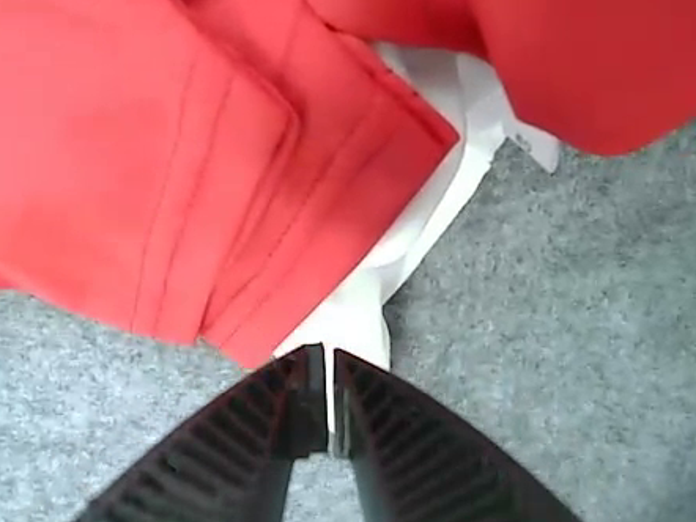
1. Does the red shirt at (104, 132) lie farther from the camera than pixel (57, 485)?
No
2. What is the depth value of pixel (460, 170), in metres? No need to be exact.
0.18 metres
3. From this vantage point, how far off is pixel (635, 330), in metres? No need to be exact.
0.21 metres
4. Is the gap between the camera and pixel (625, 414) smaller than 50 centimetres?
Yes
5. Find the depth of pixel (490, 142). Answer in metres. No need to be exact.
0.18 metres
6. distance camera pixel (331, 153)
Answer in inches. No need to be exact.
5 inches
